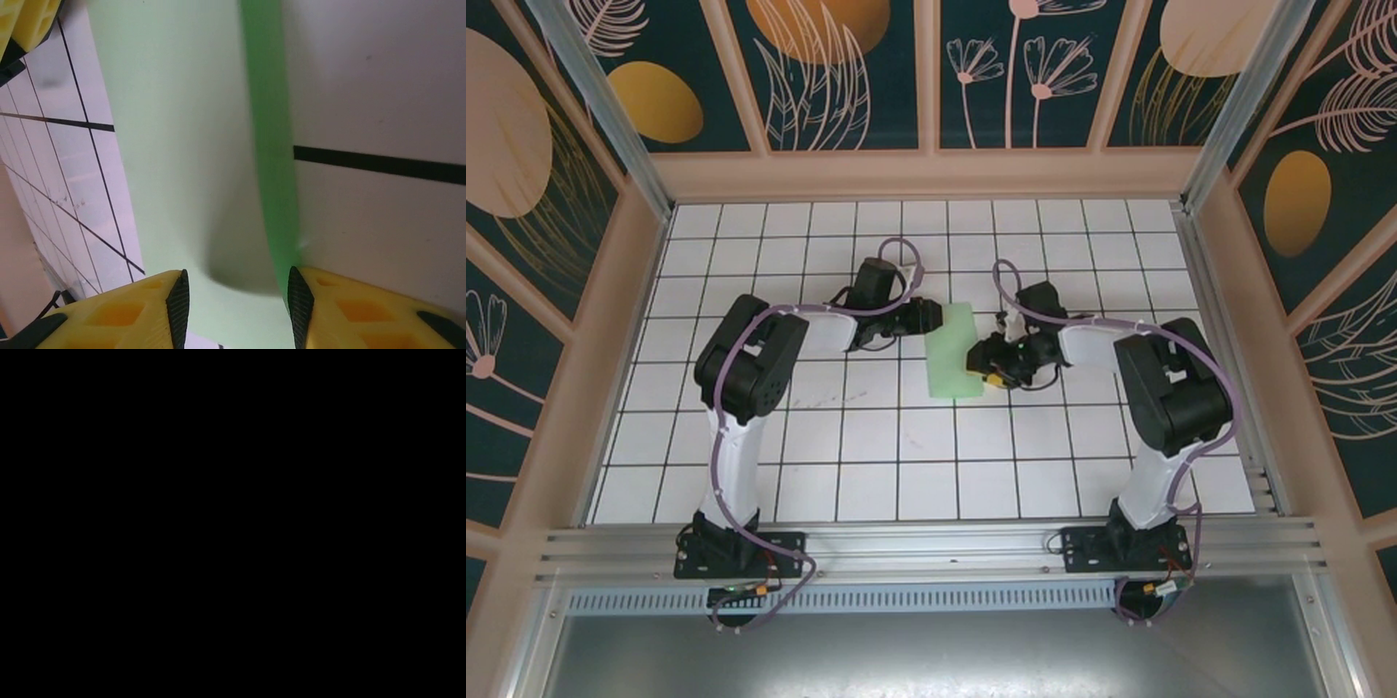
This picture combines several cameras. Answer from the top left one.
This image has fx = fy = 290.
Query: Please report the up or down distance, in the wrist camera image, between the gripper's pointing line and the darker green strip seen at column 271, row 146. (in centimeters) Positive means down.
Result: -4.3
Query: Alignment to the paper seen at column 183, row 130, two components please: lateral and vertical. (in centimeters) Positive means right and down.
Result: (-2.2, -3.8)
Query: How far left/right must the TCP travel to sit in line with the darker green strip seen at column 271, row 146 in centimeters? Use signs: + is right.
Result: +0.9
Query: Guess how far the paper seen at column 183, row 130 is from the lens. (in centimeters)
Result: 11.3
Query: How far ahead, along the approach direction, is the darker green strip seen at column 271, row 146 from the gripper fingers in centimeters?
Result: 1.1
